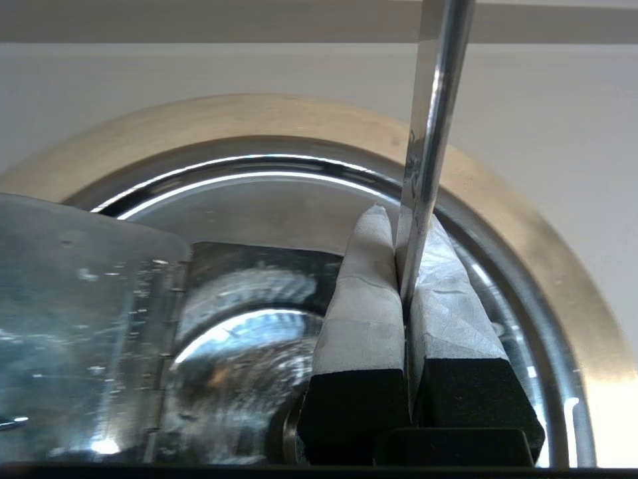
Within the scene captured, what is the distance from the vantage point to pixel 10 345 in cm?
14.6

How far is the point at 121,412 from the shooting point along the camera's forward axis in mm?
155

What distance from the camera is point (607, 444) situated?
0.16 m

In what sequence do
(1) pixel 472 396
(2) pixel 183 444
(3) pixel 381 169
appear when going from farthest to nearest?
(3) pixel 381 169, (2) pixel 183 444, (1) pixel 472 396

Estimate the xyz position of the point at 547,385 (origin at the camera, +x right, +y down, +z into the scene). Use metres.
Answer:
(0.097, 0.062, 0.175)

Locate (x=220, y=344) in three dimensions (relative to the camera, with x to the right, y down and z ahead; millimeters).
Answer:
(-39, 41, 175)

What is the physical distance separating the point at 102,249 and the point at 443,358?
0.14 meters

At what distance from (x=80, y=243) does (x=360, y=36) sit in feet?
0.64

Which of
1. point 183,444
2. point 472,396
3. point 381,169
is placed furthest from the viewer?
point 381,169

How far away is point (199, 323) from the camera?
0.18m

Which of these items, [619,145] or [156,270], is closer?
[156,270]

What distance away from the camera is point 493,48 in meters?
0.28

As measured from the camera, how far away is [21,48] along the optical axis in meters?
0.24

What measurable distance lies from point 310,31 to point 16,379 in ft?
0.72

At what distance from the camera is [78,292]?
0.16 meters

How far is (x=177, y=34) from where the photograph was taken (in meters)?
0.25

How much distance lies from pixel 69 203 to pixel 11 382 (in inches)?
3.10

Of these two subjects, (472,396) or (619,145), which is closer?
(472,396)

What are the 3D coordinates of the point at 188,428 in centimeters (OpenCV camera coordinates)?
(-4.7, 6.8, 16.0)

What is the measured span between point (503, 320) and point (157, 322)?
145 millimetres

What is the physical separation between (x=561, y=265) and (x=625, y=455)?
85 millimetres

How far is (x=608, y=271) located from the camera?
0.22 metres
